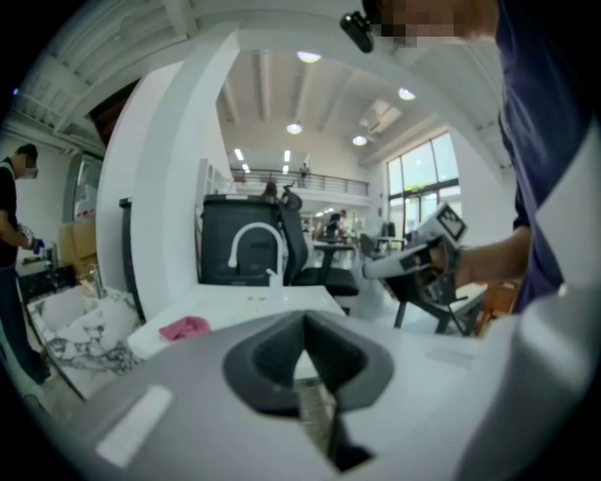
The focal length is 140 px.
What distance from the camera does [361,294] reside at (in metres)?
1.704

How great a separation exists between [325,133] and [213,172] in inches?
233.54

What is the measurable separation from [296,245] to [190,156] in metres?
0.829

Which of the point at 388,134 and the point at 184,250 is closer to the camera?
the point at 184,250

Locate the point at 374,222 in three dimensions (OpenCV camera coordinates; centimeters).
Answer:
(345.9, -91.1, 630.9)

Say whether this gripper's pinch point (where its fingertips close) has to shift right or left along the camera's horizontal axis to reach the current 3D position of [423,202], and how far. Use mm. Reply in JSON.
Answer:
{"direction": "right", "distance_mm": 4311}

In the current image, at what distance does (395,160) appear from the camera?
16.520 feet

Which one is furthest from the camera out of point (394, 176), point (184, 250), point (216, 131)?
point (394, 176)

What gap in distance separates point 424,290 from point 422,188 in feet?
19.488

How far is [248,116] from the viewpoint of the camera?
464.9cm

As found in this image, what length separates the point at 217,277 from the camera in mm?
836

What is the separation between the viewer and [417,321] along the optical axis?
2.734 feet

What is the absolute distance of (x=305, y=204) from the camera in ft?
20.939

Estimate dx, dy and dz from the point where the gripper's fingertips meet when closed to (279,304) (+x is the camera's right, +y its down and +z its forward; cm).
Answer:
(-10.9, 23.2, 48.6)

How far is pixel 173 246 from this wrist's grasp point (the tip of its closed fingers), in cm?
66.8

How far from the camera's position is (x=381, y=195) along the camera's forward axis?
18.973 ft

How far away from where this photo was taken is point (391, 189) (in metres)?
5.494

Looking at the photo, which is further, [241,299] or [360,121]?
[360,121]

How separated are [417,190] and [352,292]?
5617 mm

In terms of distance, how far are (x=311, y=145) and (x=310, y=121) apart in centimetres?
108.1

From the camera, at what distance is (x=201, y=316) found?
1.481 feet

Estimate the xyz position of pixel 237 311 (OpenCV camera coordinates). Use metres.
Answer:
(-0.272, 0.295, 0.527)

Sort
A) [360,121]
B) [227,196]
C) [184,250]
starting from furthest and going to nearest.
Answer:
1. [360,121]
2. [227,196]
3. [184,250]

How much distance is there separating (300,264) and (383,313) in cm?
104.0

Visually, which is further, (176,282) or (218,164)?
(218,164)

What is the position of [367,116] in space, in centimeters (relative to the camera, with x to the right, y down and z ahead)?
(238.0, -454.9, 384.7)

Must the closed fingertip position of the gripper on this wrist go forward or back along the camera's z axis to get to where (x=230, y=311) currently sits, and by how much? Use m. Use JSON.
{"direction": "forward", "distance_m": 0.408}
